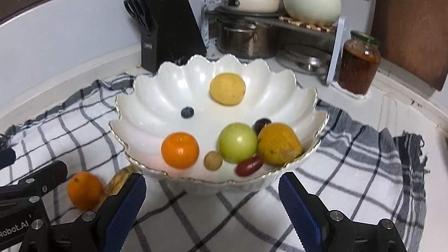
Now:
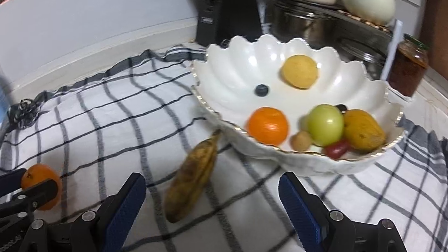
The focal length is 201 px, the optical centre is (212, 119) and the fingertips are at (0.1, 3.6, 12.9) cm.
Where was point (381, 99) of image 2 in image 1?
[309, 109]
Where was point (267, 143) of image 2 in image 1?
[177, 166]
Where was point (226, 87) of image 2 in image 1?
[153, 113]
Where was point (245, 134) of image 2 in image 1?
[146, 165]
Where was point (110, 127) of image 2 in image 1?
[63, 156]
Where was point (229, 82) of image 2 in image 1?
[156, 108]
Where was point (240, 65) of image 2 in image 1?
[169, 89]
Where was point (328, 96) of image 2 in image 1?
[258, 109]
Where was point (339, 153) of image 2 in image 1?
[251, 169]
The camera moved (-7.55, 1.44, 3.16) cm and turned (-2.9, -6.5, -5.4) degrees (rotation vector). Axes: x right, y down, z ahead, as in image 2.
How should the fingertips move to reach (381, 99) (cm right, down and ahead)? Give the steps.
Same point in image 1: (309, 109)
Lens distortion: too large to triangulate
Depth by eye ≈ 21.2 cm
Right of the camera ≈ 24.5 cm
Down from the camera ≈ -2.9 cm
Offset = (right, down, depth) - fingertips = (24.5, -2.9, 21.2) - (0.1, 3.6, 12.9) = (24.4, -6.5, 8.3) cm
Would the fingertips close on that exact spot? no
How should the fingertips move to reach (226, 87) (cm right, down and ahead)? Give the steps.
Same point in image 1: (153, 113)
Lens distortion: small
With the camera's turn undone = (153, 113) rotated by (2.9, 6.5, 5.4) degrees = (178, 99)
Parallax in x = 178 - 226 = -48 px
Pixels from centre = 178 - 212 = -34 px
Depth = (focal length * move right - pixels from centre * move ahead) / parallax = (201 * (-7.55) - (-34) * 3.16) / (-48) = (-1517.55 - (-107.44)) / (-48) = -1410.11 / (-48) = 29.4 cm
Right of the camera = (x - centre x) * depth / focal length = (226 - 212) * 29.4 / 201 = 2.0 cm
Down from the camera = (y - centre y) * depth / focal length = (87 - 119) * 29.4 / 201 = -4.7 cm
Offset = (right, down, depth) - fingertips = (2.0, -4.7, 29.4) - (0.1, 3.6, 12.9) = (1.9, -8.3, 16.5) cm
Would the fingertips close on that exact spot? no
